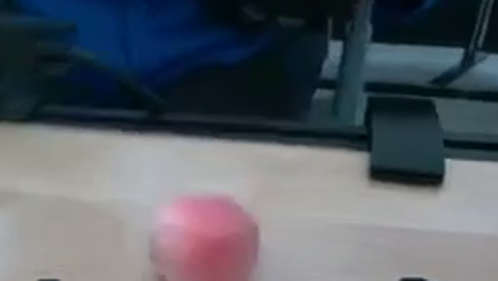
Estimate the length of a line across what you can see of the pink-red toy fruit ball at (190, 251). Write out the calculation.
Actual span ≈ 2.8 cm
Edges: (152, 251), (256, 251)
Span in the image = 256 − 152 = 104 px
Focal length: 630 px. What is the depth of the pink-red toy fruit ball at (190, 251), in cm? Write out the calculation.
Distance from the camera = focal length × actual span ÷ span in the image = 630 × 2.8 ÷ 104 = 17.0 cm
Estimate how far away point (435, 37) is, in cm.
202.3
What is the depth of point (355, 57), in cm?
88.9
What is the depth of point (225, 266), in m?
0.167
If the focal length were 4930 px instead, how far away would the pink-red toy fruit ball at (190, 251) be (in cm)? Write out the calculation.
Distance from the camera = focal length × actual span ÷ span in the image = 4930 × 2.8 ÷ 104 = 132.7 cm
